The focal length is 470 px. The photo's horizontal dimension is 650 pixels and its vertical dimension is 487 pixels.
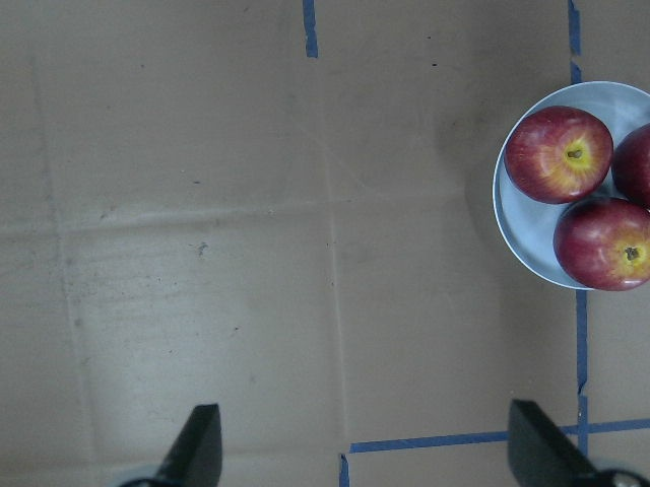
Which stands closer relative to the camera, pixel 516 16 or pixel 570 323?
pixel 516 16

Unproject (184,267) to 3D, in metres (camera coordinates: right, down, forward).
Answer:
(-0.136, 0.025, 0.434)

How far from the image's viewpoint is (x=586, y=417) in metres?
0.45

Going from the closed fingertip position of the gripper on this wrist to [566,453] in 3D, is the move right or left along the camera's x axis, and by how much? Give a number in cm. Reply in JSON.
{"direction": "right", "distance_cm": 4.7}

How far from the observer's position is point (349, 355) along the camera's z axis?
0.44 metres

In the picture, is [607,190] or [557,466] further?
[607,190]

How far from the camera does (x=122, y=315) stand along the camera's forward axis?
0.44m

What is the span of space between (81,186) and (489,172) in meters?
0.37

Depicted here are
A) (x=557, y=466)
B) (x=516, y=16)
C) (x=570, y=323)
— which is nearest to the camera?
(x=557, y=466)

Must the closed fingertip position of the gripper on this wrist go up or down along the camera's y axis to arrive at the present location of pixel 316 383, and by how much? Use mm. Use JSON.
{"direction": "down", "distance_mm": 76}

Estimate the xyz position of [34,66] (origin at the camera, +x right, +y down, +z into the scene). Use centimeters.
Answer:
(-26.4, -15.5, 41.5)

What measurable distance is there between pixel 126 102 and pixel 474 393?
1.378 feet

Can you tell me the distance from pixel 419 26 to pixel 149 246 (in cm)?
31.3

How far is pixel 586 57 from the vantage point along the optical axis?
41.8 centimetres

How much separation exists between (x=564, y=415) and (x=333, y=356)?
232 millimetres

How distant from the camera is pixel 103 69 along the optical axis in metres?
0.41

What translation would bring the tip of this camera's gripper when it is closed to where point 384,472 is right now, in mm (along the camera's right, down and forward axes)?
(41, 167, 298)

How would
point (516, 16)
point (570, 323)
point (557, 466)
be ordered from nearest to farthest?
point (557, 466) → point (516, 16) → point (570, 323)

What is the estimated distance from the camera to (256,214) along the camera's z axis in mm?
430

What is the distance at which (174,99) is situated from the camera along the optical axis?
41.9cm

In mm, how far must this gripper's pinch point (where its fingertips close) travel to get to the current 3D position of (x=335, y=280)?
278

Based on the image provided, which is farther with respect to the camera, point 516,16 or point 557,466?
point 516,16

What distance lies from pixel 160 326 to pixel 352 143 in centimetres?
24.6

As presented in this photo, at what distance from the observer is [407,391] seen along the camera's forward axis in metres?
0.45

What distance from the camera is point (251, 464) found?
0.46m

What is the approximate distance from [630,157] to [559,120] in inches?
3.07

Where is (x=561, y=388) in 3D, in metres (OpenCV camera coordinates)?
(0.221, 0.142, 0.450)
